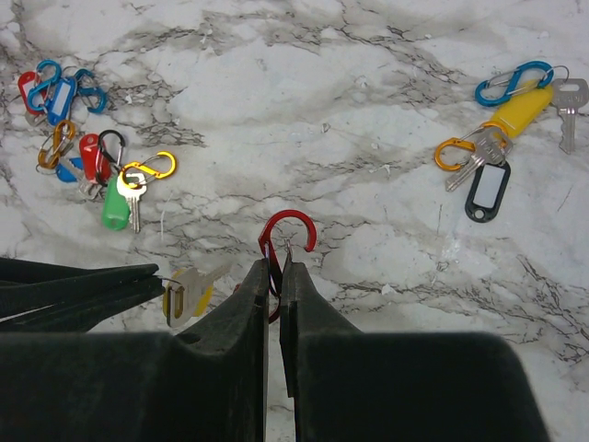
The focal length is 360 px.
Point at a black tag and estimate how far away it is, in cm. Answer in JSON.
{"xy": [491, 179], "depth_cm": 25.7}
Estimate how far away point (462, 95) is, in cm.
26.7
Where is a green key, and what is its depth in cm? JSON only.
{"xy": [115, 211], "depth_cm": 31.5}
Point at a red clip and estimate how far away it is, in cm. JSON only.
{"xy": [264, 239], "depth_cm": 14.6}
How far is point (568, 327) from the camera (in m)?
0.241
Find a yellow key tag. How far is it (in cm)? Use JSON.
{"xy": [518, 112], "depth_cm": 25.2}
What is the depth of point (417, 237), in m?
0.266
